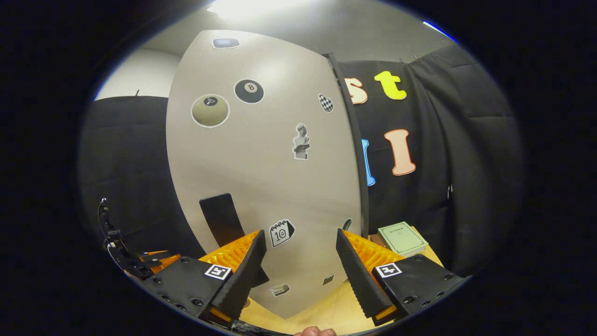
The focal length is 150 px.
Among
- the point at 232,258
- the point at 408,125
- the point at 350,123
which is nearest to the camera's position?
the point at 232,258

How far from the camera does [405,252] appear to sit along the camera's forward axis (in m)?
0.397

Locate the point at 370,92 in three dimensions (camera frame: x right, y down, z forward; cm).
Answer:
(46.2, -58.7, 76.9)

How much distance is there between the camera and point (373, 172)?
80.5cm

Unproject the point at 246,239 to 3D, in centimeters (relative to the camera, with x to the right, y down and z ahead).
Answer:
(-5.2, 7.5, 12.5)

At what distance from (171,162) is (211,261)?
0.365ft

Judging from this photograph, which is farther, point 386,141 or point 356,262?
point 386,141

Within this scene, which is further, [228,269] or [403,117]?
[403,117]

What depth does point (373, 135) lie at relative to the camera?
789 mm

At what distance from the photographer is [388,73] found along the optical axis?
708mm

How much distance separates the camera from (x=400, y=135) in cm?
74.5

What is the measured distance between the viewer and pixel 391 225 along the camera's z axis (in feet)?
2.097

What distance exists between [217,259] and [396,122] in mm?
1034

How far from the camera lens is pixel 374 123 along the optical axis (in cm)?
78.2

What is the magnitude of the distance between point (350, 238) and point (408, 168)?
0.885 metres

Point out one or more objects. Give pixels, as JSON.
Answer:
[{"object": "open door", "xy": [261, 177]}]

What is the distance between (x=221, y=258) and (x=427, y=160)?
1065mm

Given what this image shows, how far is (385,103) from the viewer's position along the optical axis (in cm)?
75.3
